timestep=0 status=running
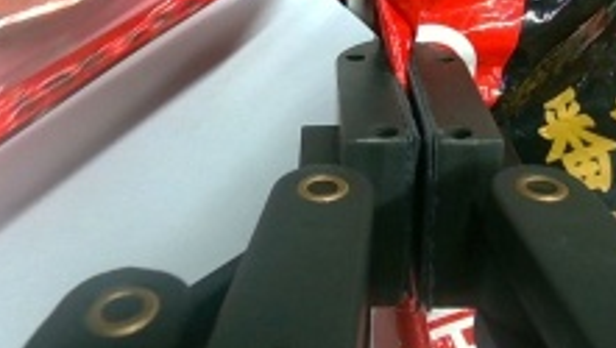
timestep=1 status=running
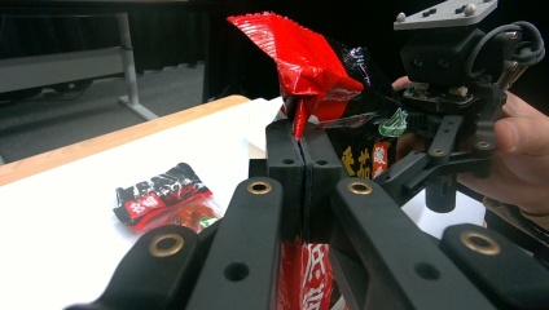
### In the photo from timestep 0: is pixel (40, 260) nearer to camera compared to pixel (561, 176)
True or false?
False.

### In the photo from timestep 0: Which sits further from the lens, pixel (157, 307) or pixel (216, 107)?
Pixel (216, 107).

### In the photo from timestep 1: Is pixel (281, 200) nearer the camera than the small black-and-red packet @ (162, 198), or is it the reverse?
Pixel (281, 200).

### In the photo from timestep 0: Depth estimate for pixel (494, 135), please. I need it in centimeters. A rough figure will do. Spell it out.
Eight centimetres.

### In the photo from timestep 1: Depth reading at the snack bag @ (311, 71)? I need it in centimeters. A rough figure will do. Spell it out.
Ten centimetres.

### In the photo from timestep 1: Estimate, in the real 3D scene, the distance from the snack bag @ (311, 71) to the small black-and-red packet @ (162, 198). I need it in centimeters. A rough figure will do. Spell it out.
Thirty-two centimetres.

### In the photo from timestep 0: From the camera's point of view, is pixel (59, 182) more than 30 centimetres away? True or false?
False.

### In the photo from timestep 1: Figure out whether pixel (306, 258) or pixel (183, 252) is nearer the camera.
Pixel (183, 252).

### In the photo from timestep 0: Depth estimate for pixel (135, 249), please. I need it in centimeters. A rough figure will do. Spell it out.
Fifteen centimetres.

